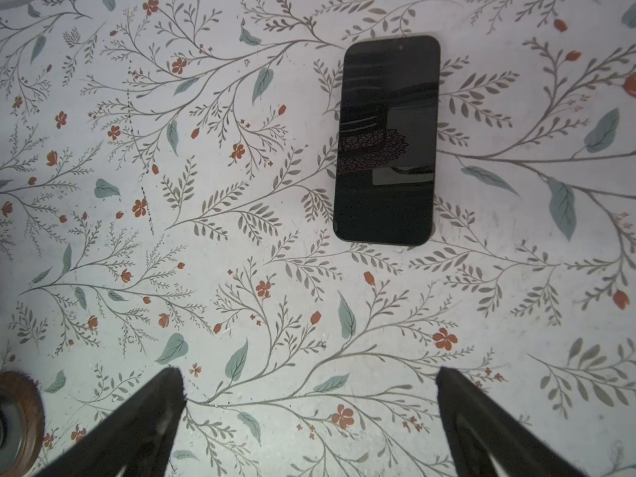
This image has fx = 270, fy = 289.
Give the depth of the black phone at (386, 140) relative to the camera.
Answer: roughly 20.4 cm
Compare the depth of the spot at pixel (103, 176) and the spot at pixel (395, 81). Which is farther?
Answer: the spot at pixel (103, 176)
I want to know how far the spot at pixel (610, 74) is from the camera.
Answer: roughly 18.7 cm
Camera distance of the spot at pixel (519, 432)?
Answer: roughly 6.8 cm
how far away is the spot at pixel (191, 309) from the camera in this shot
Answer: roughly 23.1 cm
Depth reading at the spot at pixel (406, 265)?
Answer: roughly 20.2 cm
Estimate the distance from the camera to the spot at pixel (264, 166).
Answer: roughly 22.8 cm
